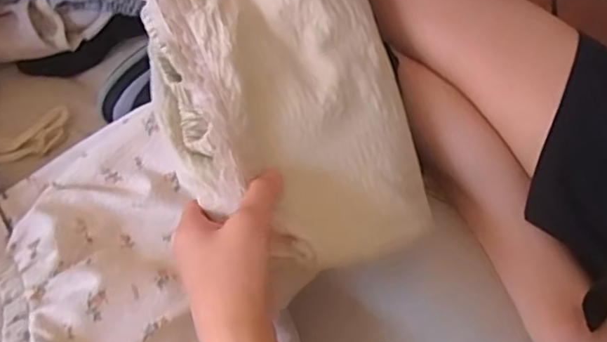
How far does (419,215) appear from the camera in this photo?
395 mm

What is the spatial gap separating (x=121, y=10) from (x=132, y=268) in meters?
0.269

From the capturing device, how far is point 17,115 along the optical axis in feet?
1.741

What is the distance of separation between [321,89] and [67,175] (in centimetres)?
20.2

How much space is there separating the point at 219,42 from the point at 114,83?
0.117 meters

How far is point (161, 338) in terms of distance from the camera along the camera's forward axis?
36.6cm

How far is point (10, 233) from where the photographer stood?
1.364 ft

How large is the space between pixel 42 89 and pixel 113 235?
0.223 metres

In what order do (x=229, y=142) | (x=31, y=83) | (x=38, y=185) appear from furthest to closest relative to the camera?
(x=31, y=83) → (x=38, y=185) → (x=229, y=142)

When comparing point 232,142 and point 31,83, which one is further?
point 31,83

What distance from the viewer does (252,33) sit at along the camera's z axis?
406mm

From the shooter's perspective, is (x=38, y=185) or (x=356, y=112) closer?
(x=356, y=112)

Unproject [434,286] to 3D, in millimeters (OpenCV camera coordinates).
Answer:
(115, 101, 478)

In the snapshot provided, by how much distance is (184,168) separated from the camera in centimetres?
36.7

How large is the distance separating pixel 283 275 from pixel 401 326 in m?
0.159

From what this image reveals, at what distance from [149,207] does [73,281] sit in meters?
0.077

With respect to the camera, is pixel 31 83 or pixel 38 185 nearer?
pixel 38 185

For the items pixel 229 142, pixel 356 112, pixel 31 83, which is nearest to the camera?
pixel 229 142

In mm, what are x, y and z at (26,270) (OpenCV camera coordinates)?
(-187, 67, 382)

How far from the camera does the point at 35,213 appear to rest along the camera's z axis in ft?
1.314

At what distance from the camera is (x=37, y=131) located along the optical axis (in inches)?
20.09

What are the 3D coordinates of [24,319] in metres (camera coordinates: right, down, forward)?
(-0.177, 0.094, 0.362)

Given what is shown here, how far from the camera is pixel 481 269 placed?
0.484 metres
